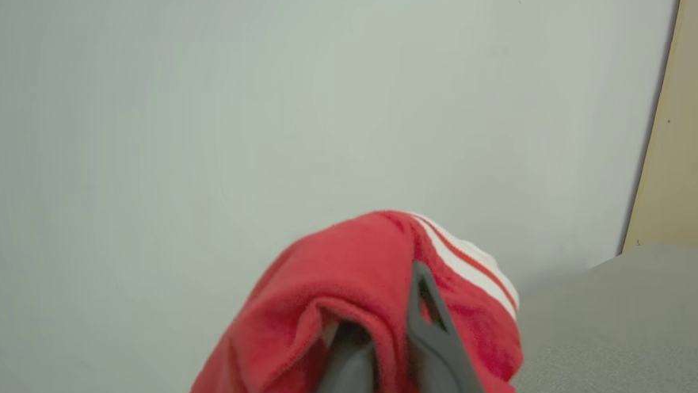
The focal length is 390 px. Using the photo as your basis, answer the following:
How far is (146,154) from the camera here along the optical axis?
0.535 meters

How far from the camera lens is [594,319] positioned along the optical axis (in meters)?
0.628

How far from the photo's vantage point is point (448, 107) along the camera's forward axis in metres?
0.804

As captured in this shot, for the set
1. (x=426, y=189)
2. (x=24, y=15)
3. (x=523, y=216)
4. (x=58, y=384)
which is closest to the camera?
(x=24, y=15)

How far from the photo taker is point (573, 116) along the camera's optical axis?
1.061 meters

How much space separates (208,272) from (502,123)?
0.713 metres

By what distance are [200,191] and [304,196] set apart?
16.4 cm

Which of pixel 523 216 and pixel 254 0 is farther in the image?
pixel 523 216

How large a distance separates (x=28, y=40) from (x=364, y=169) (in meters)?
0.476

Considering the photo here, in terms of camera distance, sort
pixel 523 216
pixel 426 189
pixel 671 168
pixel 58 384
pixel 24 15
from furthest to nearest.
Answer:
1. pixel 671 168
2. pixel 523 216
3. pixel 426 189
4. pixel 58 384
5. pixel 24 15

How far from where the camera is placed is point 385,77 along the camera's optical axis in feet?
2.327

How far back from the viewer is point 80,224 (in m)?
0.505

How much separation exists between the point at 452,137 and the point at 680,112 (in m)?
0.952

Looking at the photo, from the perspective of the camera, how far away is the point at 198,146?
56.8cm

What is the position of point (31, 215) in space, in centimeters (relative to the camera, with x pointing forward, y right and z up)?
(47.7, -37.4, -2.3)

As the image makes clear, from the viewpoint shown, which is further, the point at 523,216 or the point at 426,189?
the point at 523,216

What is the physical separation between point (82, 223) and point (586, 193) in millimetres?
1313

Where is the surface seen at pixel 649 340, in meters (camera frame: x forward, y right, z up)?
(0.555, 0.490, -0.232)

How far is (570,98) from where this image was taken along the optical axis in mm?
1034

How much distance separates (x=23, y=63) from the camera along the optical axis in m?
0.456

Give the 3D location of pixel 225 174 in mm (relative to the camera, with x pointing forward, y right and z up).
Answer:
(594, -180, 30)

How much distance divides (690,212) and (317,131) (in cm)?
131.6

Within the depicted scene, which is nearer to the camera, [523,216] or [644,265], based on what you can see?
[644,265]
